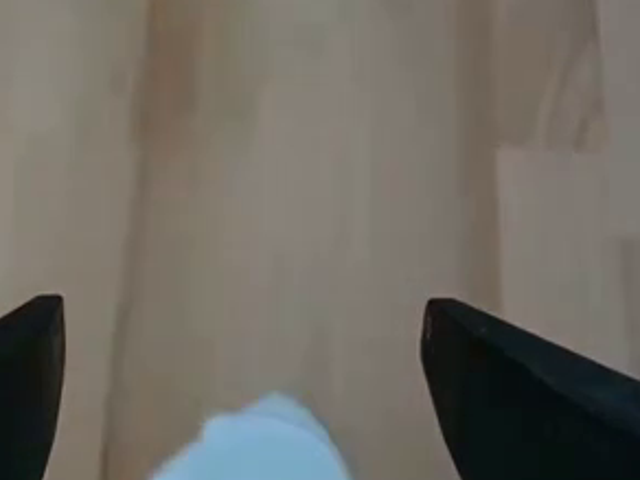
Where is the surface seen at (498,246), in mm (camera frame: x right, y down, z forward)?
(66, 2, 285)

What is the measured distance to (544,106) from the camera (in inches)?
12.02

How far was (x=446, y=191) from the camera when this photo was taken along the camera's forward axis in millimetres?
286

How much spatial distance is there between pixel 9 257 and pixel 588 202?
0.22m

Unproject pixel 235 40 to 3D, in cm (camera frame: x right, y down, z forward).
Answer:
(-3.5, -8.1, 28.6)

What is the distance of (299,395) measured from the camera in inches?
10.01

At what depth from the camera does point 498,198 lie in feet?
0.95

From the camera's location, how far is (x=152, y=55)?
0.28 metres

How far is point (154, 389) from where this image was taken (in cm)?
24.4

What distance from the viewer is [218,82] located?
279mm

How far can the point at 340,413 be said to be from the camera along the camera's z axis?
25.6 centimetres

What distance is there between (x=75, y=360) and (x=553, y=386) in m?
0.20

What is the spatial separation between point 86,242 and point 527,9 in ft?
0.68

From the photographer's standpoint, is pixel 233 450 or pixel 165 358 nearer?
pixel 233 450

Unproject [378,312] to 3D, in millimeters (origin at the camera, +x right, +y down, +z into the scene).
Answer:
(20, 26, 268)

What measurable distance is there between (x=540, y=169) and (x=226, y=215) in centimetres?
12.5

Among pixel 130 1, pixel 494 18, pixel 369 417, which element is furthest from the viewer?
pixel 494 18

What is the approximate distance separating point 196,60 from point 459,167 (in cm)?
11.2

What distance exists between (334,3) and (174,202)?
4.35 inches

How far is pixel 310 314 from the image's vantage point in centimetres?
26.3

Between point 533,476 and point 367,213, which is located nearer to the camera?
point 533,476

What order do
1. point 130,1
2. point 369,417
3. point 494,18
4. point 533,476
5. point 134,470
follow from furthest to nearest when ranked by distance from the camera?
point 494,18 > point 130,1 > point 369,417 > point 134,470 > point 533,476

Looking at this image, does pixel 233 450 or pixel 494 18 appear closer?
pixel 233 450
